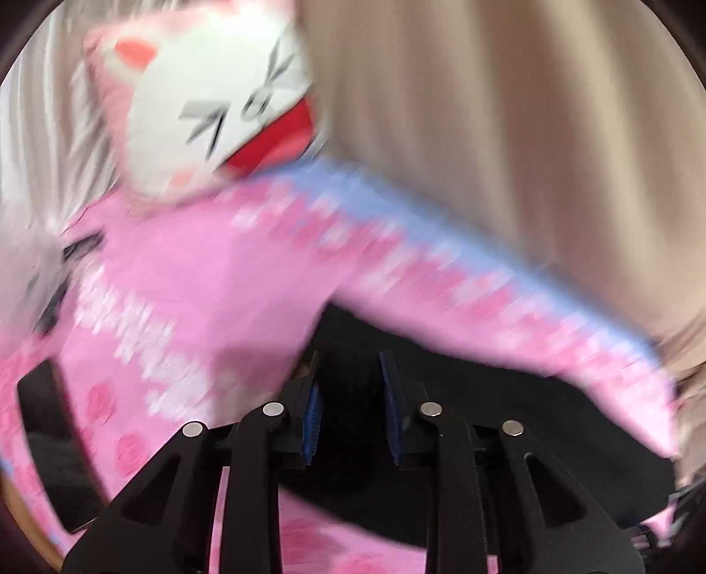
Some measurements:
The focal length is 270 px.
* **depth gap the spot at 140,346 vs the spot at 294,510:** 5 cm.
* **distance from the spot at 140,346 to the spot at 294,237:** 22 cm.
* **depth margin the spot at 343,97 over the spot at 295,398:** 28 cm.
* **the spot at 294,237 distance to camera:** 33 cm.
